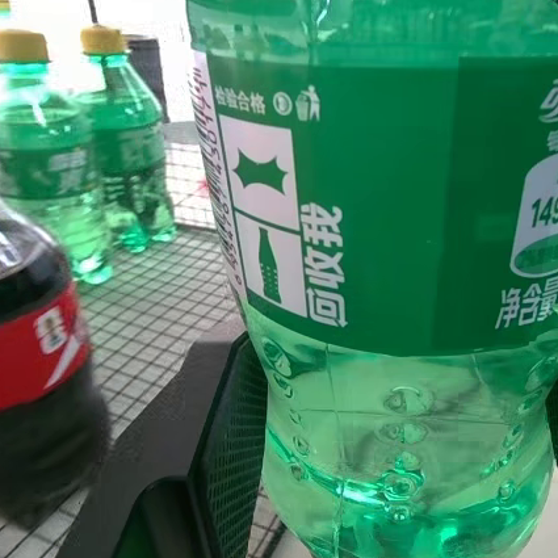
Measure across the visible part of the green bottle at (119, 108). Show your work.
Actual size ≈ 15.6 cm
Endpoints: (99, 25), (153, 239)
Size in the image = √((153 − 99)² + (239 − 25)²) = 221 px
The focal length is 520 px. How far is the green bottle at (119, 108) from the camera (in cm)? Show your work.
Distance = focal length × actual size / size in the image = 520 × 15.6 / 221 = 36.7 cm
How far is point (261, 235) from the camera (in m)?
0.060
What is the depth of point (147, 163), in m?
0.386
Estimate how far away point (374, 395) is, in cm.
6.9
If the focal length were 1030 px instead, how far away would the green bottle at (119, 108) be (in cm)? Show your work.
Distance = focal length × actual size / size in the image = 1030 × 15.6 / 221 = 72.7 cm
